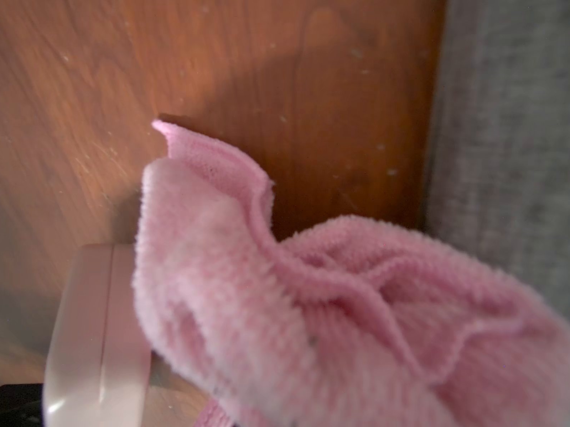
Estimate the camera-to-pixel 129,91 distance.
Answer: about 3.9 inches
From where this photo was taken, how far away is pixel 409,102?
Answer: about 2.8 inches
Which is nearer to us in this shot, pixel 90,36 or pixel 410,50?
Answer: pixel 410,50
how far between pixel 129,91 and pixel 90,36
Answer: about 0.8 inches
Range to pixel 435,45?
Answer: about 2.5 inches
